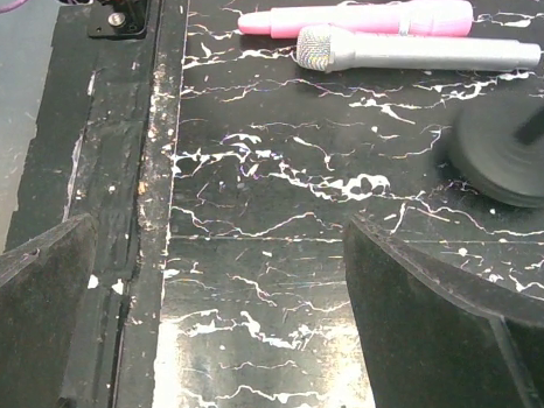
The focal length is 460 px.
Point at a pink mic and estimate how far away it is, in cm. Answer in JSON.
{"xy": [422, 16], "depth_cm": 45.8}
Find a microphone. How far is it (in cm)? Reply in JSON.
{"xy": [326, 48], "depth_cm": 44.4}
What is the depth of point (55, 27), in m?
0.55
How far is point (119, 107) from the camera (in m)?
0.49
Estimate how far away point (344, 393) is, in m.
0.35
